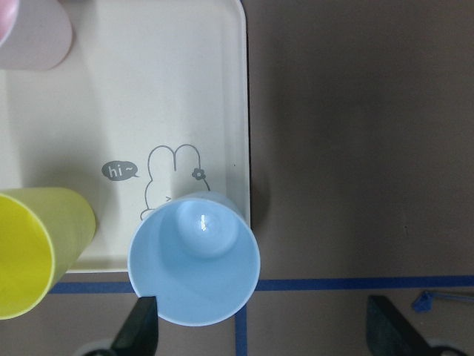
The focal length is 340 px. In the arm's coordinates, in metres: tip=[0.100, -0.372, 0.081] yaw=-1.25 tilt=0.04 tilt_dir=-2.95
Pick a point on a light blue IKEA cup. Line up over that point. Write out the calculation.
Light blue IKEA cup: at (195, 256)
Spot straight below the gripper: (260, 270)
Error right in the picture ~ -0.044 m
Error up in the picture ~ -0.009 m (measured parallel to the ground, though from here the point appears above the landing spot)
Picture right, in the arm's axes = (cos(yaw), sin(yaw)) = (cos(-1.25), sin(-1.25)) = (0.315, -0.949)
Picture up, in the arm's axes = (-sin(yaw), cos(yaw)) = (0.949, 0.315)
Move = error right * picture right + error up * picture up = -0.044 * (0.315, -0.949) + (-0.009) * (0.949, 0.315) = (-0.022, 0.039) m
Goal = tip + move = (0.100, -0.372) + (-0.022, 0.039) = (0.078, -0.333) m
Distance to move = sqrt((-0.022)**2 + 0.039**2) = 0.045 m
Lined up before moving (within 0.02 m)? 0.045 >= 0.02, so no
